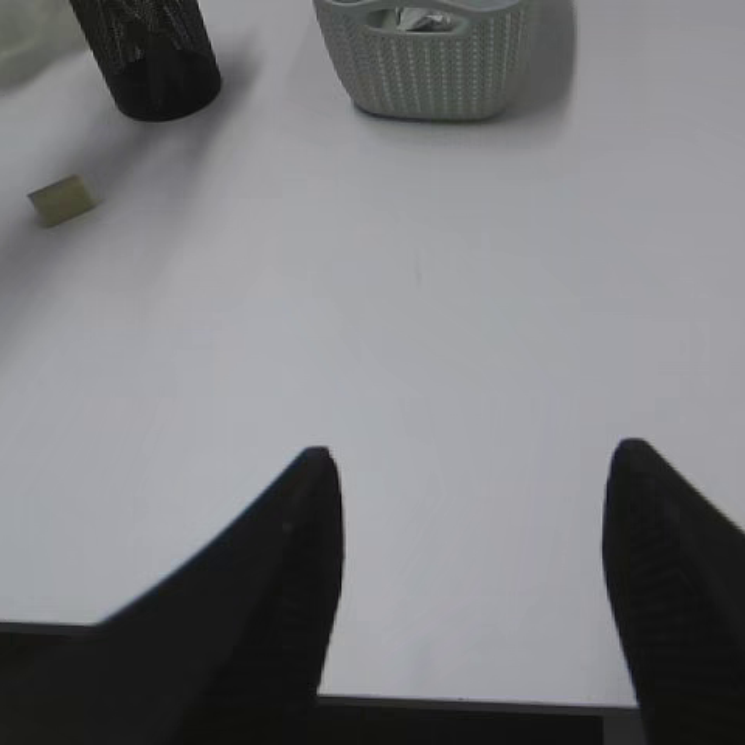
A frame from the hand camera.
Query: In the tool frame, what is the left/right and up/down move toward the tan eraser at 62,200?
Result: 247 millimeters left; 41 millimeters down
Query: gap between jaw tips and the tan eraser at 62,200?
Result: Roughly 448 millimeters
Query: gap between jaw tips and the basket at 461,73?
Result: Roughly 421 millimeters
